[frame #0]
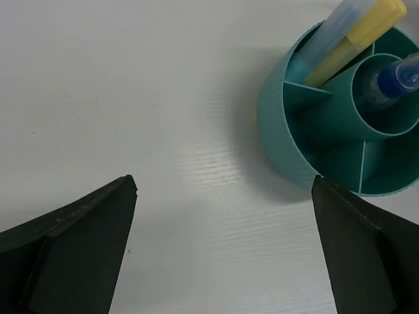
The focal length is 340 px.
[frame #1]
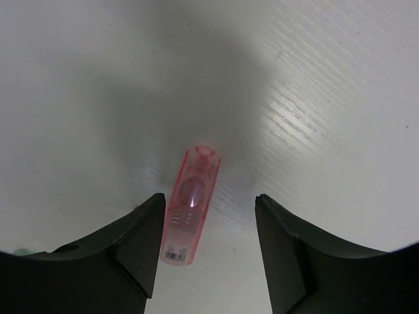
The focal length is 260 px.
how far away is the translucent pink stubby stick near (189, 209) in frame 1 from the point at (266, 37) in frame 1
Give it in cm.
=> about 10.2 cm
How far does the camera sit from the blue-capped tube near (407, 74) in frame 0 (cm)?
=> about 20.2 cm
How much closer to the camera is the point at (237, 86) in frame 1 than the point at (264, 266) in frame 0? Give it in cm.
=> 18.9 cm
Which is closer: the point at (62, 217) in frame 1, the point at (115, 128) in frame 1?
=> the point at (115, 128) in frame 1
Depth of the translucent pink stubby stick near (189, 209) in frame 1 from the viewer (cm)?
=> about 15.4 cm
